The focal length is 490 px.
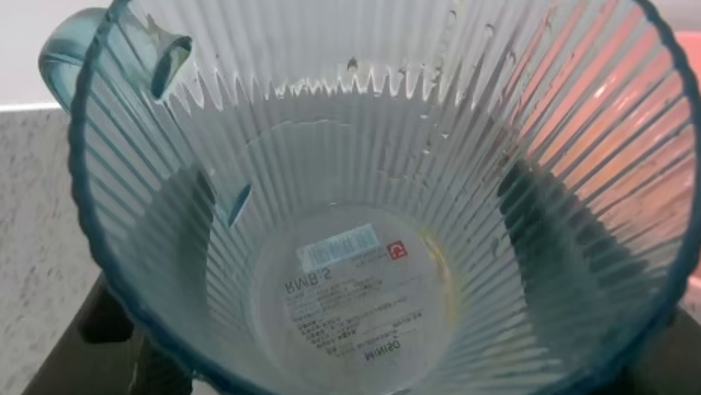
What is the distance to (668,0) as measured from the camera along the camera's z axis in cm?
30.1

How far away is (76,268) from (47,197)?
6.3cm

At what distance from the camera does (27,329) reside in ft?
0.928

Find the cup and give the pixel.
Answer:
(390, 189)

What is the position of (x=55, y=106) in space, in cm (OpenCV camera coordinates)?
(-23.1, -7.1, 36.5)

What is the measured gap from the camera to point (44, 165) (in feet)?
1.110

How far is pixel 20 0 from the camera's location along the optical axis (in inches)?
11.40

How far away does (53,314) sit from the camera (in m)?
0.287

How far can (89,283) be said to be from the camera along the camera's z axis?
11.64 inches

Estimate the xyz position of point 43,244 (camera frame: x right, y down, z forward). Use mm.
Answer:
(-204, 31, 309)

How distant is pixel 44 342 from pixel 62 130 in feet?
0.525

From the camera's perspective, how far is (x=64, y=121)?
1.170 ft

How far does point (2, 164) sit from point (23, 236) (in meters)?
0.069

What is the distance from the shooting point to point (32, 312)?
28.7 centimetres
